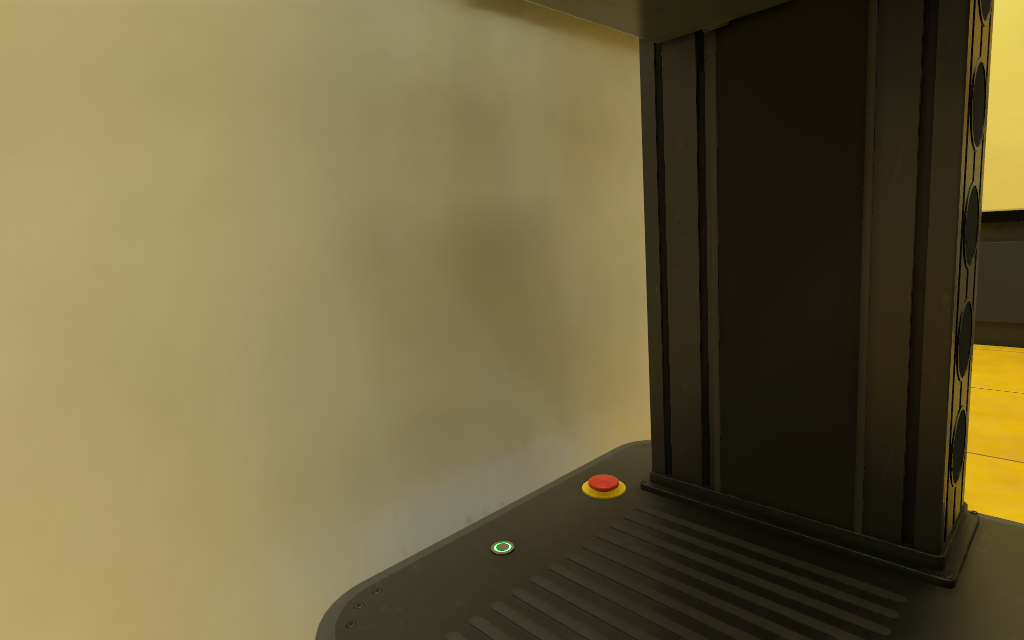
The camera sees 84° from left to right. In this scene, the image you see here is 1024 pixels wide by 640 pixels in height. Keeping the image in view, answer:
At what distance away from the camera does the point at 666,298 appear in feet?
1.880

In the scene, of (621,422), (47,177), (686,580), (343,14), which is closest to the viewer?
(47,177)

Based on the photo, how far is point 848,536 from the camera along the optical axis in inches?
18.74

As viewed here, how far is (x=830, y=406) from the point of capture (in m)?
0.472

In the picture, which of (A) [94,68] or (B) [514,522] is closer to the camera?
(A) [94,68]

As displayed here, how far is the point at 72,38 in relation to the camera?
0.386 meters

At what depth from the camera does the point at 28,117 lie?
37.3cm

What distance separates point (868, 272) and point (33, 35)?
610 millimetres

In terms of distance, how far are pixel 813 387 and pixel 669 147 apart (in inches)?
9.93

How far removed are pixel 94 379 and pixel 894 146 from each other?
60.2 cm

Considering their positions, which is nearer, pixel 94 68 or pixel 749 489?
pixel 94 68

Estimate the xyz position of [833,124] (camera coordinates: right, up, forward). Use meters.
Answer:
(0.249, 0.151, 0.439)

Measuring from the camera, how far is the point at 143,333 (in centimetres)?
42.6

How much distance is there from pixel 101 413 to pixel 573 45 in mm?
658

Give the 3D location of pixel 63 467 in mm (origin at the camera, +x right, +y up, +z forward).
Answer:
(-314, -103, 397)

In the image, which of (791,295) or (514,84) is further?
(514,84)

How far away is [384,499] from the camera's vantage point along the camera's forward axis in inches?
22.98

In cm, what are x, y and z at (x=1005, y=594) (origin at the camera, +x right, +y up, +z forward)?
(36.0, -20.0, 41.4)

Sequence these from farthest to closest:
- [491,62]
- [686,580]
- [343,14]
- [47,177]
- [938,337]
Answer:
[491,62], [343,14], [686,580], [938,337], [47,177]

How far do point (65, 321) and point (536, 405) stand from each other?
1.628 ft

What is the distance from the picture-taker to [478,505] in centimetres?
67.6

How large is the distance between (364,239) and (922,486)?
514mm

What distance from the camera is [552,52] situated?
714mm
